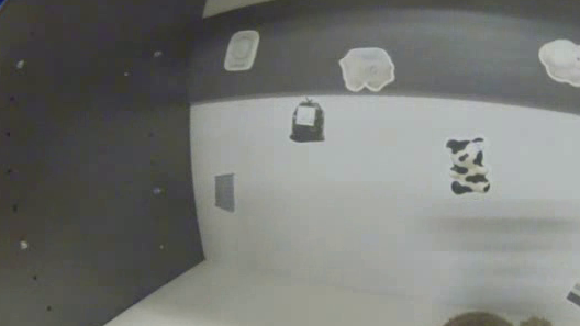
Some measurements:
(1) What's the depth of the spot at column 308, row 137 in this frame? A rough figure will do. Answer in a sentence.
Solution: I'd estimate 32 cm.
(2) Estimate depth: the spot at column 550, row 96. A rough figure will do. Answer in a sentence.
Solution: It's about 21 cm away.
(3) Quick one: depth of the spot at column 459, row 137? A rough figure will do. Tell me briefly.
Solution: Approximately 25 cm.
